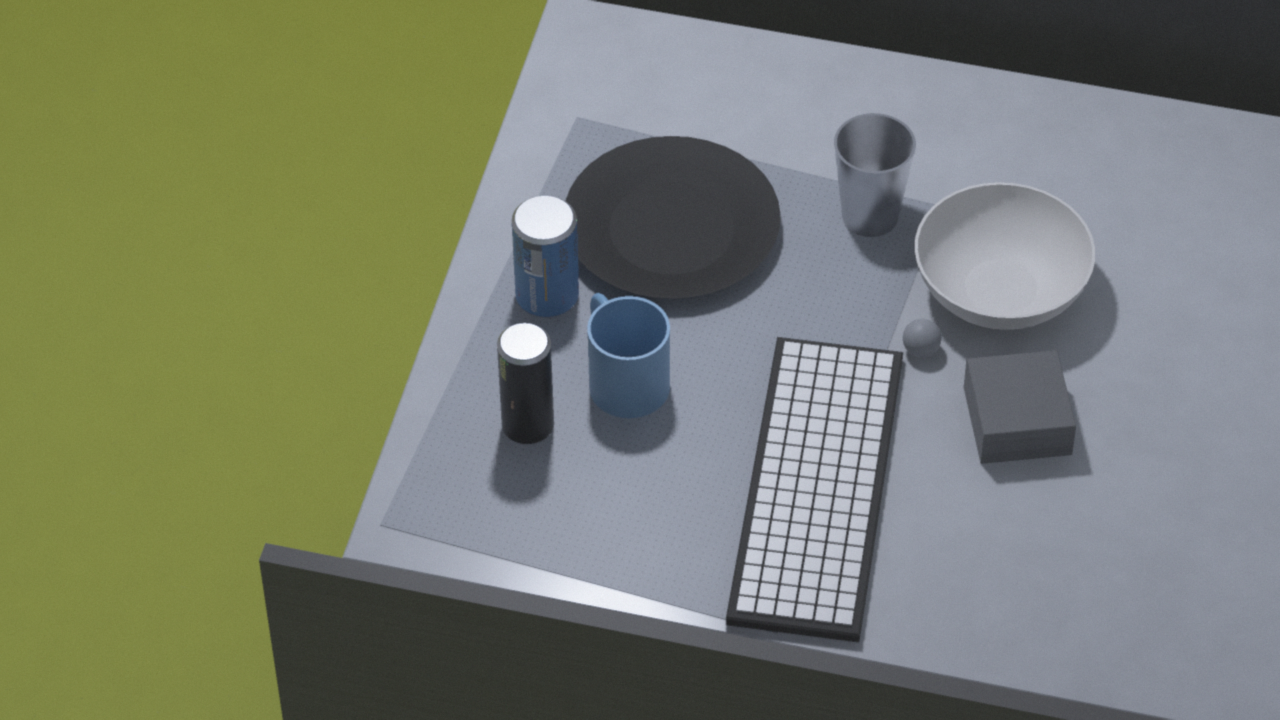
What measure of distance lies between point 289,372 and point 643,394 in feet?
3.853

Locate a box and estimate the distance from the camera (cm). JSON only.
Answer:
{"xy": [1019, 407], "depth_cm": 358.4}

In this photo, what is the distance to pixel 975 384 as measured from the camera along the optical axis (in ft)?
11.820

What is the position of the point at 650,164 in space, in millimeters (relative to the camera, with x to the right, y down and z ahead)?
(11, -208, 3843)

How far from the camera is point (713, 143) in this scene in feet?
12.619

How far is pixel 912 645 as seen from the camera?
3.459 meters

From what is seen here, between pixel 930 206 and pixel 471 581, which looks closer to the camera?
pixel 471 581

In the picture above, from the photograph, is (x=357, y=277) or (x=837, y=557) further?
(x=357, y=277)

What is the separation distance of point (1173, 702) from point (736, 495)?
479 millimetres

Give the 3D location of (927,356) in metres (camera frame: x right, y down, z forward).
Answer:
(0.293, -0.004, 3.674)

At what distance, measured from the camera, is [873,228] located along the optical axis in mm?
3777

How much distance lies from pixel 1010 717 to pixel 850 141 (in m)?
0.816

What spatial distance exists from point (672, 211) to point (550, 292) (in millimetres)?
196

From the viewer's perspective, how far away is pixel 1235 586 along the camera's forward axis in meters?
3.501

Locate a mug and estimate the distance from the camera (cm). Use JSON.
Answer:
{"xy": [628, 355], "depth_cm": 368.5}

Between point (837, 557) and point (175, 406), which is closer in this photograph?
point (837, 557)

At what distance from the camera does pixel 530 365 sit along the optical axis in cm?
351.7

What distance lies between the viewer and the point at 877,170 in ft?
12.461

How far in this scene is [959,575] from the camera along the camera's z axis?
3.512m
